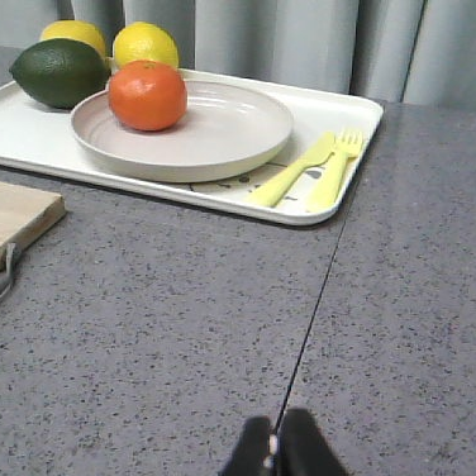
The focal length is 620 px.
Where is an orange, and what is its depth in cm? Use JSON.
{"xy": [146, 89], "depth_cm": 55.6}
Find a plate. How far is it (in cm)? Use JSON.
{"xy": [233, 129], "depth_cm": 60.6}
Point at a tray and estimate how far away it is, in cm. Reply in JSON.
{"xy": [5, 129], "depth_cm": 58.8}
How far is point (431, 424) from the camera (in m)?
0.33
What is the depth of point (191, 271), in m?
0.43
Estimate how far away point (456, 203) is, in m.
0.52
